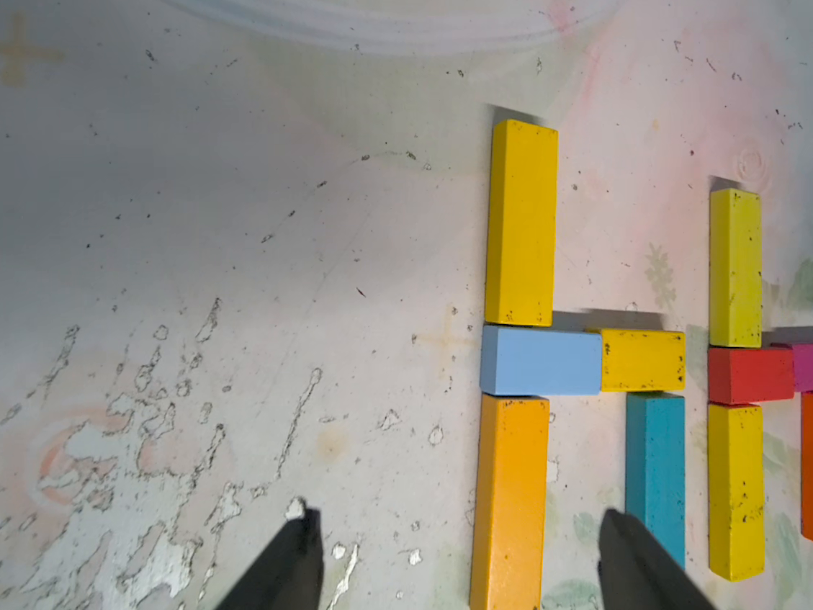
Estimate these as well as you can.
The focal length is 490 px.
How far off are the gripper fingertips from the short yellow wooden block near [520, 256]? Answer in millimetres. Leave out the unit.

140

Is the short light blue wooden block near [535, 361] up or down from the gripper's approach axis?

down

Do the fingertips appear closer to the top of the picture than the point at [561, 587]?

yes

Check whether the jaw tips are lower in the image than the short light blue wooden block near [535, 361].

yes

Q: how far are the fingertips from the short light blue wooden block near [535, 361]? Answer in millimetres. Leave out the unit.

133

